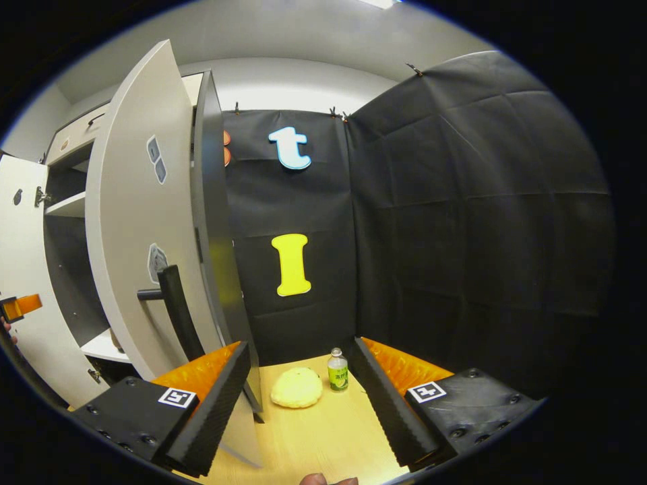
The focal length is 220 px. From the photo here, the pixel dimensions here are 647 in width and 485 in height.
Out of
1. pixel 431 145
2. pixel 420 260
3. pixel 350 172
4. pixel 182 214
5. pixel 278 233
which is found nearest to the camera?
pixel 182 214

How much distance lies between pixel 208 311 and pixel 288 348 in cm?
90.1

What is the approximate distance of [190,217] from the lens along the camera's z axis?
0.309 meters

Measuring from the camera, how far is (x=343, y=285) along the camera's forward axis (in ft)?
3.946

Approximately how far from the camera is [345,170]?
121.3 centimetres

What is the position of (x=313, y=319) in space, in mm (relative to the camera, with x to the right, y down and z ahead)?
(-45, 480, 1119)

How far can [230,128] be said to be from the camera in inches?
36.08

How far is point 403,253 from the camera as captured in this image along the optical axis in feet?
3.086

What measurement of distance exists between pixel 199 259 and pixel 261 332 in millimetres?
830

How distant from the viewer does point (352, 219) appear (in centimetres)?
122.9

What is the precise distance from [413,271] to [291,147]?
3.027ft

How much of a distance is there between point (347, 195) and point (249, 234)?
60.6 cm

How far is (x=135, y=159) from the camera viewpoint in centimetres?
12.6

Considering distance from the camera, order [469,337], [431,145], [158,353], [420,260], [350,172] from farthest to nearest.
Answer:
[350,172]
[420,260]
[431,145]
[469,337]
[158,353]

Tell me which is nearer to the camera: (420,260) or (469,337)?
(469,337)

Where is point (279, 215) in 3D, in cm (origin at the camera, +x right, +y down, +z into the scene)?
(-21.6, -15.0, 104.4)

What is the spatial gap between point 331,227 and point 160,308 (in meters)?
1.048

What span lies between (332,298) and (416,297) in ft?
1.567

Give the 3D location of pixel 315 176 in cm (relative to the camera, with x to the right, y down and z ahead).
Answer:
(-3.9, -41.0, 112.8)

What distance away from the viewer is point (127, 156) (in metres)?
0.112

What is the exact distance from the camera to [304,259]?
1102mm

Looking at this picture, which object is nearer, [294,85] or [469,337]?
[469,337]
